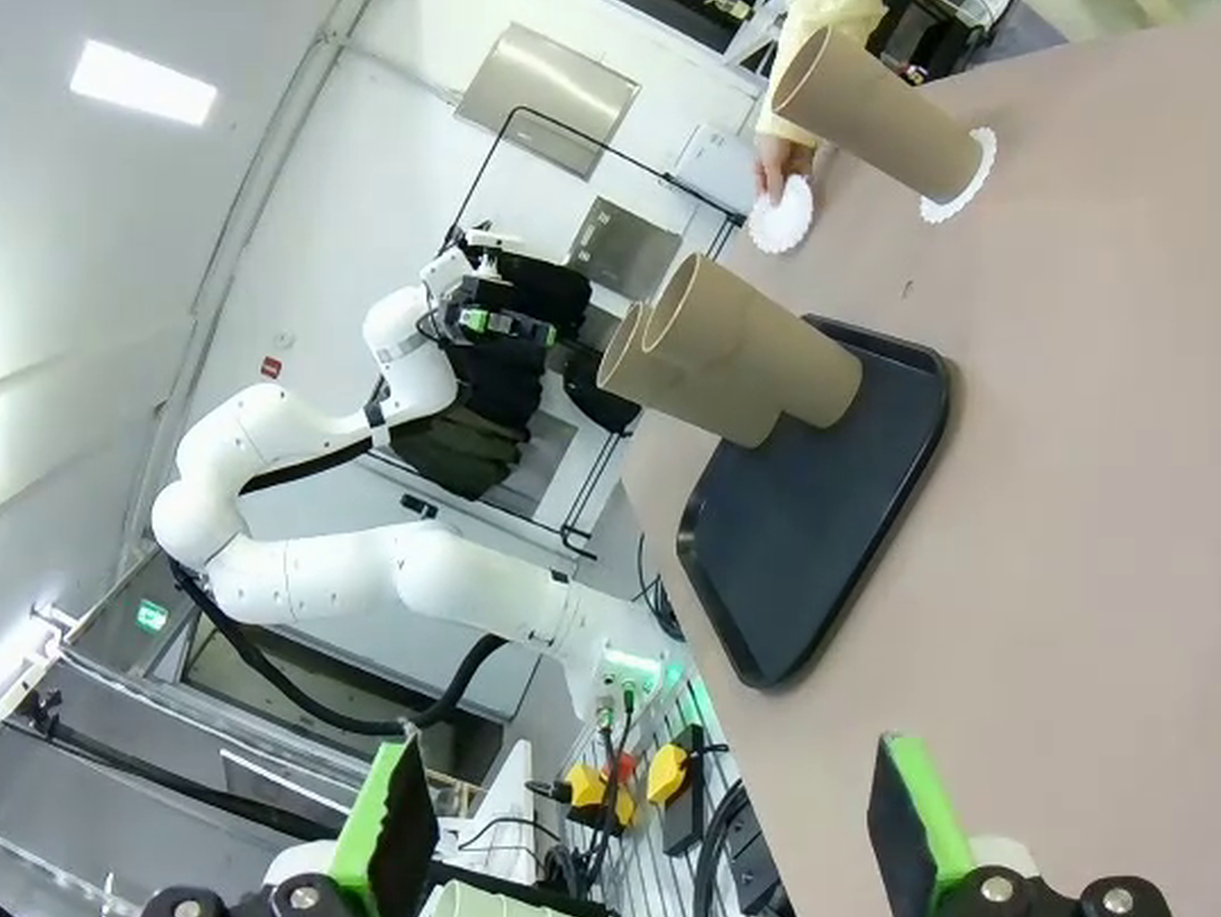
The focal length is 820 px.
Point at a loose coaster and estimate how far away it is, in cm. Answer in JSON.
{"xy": [784, 223], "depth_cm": 93.6}
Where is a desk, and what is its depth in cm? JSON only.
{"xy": [1174, 525], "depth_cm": 29.7}
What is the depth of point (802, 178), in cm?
92.3
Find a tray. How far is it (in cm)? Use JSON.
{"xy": [820, 525], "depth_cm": 58.4}
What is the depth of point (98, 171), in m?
2.343
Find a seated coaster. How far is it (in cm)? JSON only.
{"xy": [983, 146], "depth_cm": 56.8}
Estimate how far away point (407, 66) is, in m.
3.683
